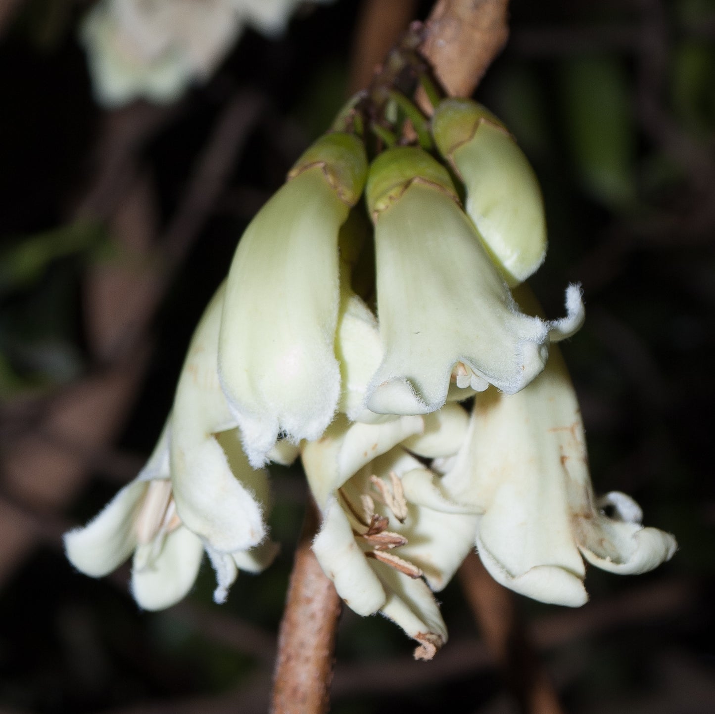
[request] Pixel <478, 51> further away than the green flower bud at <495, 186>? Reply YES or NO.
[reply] YES
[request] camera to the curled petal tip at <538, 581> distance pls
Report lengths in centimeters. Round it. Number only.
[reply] 20
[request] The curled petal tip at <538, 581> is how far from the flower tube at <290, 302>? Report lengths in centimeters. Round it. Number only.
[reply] 6
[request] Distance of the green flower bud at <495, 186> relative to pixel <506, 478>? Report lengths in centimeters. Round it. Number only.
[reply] 5
